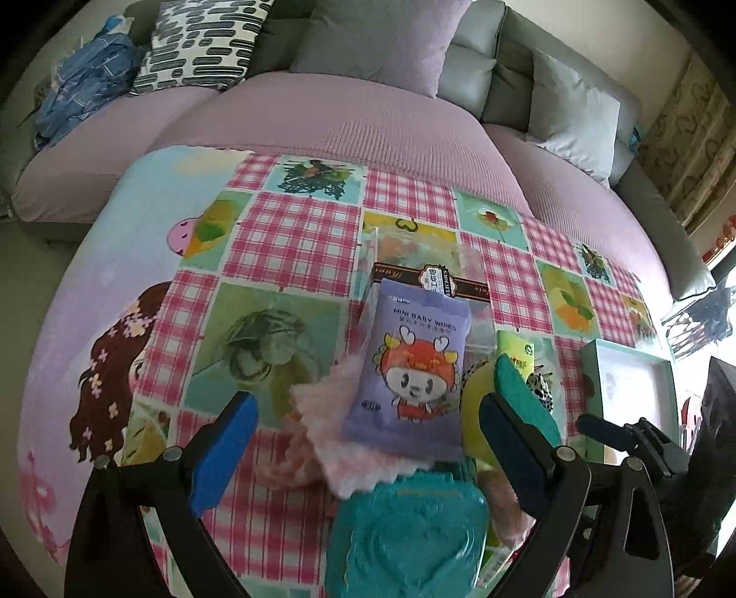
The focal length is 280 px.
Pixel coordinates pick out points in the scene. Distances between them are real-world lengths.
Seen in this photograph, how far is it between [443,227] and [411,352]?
0.228m

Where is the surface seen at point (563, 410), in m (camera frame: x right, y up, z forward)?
(0.214, -0.102, 0.241)

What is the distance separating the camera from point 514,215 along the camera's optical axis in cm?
37.9

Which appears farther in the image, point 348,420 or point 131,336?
point 131,336

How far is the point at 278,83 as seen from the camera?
1.612ft

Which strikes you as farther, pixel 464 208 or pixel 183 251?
pixel 464 208

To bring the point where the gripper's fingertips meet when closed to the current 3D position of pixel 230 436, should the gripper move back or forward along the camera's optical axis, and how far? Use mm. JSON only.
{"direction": "back", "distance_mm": 48}

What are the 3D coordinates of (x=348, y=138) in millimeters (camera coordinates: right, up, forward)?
(-29, 292, 396)

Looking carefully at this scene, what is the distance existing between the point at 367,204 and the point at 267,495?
309mm

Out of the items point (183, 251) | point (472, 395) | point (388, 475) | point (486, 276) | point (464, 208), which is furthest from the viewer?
point (464, 208)

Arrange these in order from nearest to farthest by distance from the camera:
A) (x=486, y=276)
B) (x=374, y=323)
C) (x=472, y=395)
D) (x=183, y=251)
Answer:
(x=472, y=395), (x=374, y=323), (x=183, y=251), (x=486, y=276)

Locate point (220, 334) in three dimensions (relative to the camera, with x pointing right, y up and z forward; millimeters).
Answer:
(-121, -15, 212)

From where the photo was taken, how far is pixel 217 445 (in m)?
0.073

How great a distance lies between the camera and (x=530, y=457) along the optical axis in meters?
0.067

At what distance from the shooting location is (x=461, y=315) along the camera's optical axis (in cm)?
18.0

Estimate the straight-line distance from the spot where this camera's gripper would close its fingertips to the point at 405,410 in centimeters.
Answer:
2.3

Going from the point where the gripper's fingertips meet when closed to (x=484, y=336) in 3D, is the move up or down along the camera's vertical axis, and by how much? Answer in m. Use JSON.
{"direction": "up", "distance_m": 0.021}

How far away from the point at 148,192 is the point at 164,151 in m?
0.113

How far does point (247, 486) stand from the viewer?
164 mm

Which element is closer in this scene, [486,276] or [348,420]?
[348,420]

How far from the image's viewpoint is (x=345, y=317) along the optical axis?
0.244m

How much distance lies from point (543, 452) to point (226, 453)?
10.1 cm

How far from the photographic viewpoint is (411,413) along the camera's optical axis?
0.135m

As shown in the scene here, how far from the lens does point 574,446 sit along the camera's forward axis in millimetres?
223

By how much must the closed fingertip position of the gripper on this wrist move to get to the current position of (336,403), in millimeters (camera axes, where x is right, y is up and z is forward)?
(-16, -11, 14)

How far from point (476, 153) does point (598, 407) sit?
1.647ft

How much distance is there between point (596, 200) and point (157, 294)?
38.18 inches
